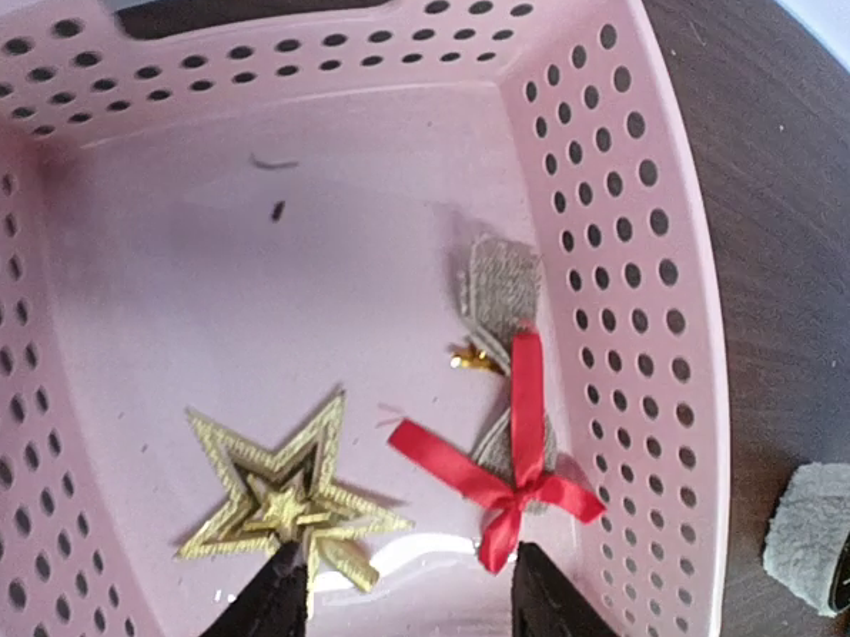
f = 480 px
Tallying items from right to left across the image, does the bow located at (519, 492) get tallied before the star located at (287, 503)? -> yes
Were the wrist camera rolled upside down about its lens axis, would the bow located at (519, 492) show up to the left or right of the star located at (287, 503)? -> left
